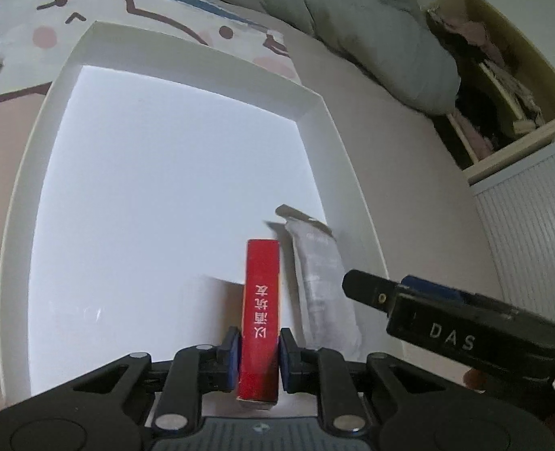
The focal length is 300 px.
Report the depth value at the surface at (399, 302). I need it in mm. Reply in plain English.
132 mm.
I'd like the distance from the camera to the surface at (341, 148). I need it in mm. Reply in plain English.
I'd estimate 314 mm.
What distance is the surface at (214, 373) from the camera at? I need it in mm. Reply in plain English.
94 mm from the camera.
